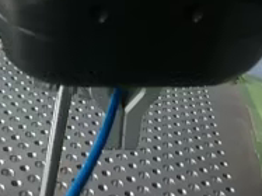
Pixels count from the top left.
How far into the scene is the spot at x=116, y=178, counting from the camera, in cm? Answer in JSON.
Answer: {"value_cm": 32.4}
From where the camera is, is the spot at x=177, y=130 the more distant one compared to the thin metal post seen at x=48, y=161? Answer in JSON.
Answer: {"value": true}
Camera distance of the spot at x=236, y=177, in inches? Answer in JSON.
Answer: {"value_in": 14.6}
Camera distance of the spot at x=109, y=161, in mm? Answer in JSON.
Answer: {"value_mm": 349}
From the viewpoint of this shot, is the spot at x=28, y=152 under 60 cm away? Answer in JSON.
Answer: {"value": true}
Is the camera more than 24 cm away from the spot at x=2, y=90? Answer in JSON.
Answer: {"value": true}
